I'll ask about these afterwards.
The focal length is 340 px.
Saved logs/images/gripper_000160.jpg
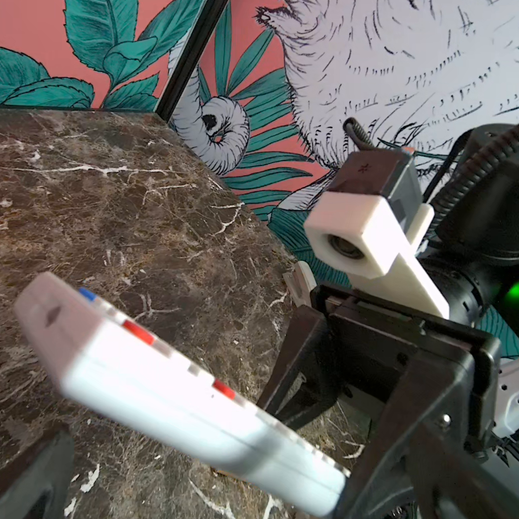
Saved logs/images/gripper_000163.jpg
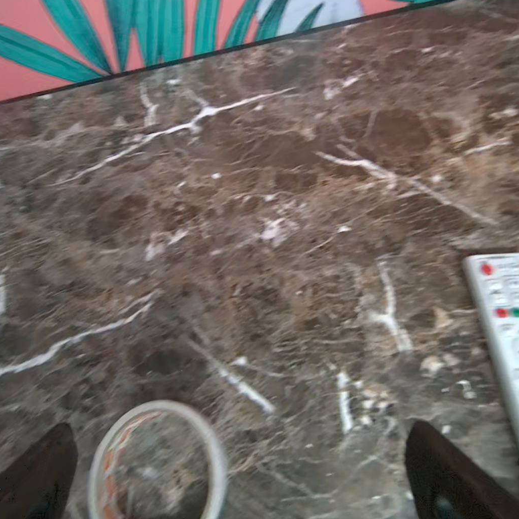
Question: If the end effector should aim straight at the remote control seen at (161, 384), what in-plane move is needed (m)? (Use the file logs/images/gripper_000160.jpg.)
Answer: 0.016 meters to the left, then 0.030 meters up

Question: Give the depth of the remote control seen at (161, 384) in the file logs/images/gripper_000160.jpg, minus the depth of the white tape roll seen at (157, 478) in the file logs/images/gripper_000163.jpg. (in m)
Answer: -0.175 meters

